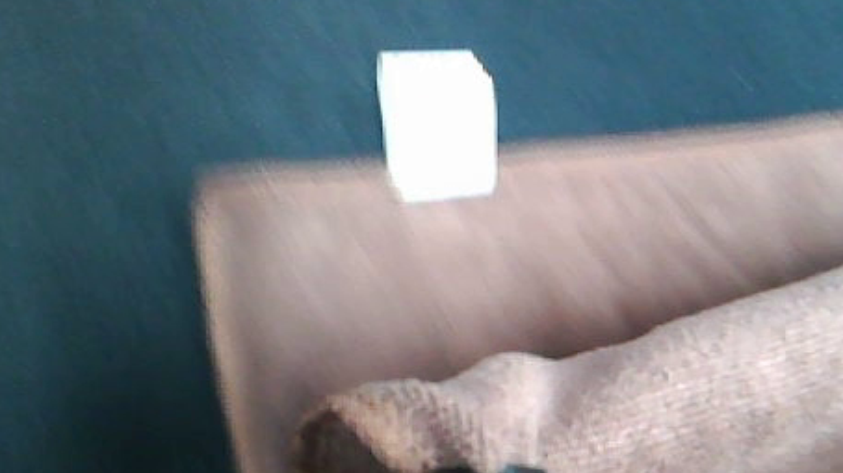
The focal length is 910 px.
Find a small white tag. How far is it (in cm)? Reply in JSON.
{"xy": [437, 121], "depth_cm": 25.9}
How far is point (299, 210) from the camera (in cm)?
23.6
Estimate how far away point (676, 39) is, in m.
0.30
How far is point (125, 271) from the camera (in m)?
0.22
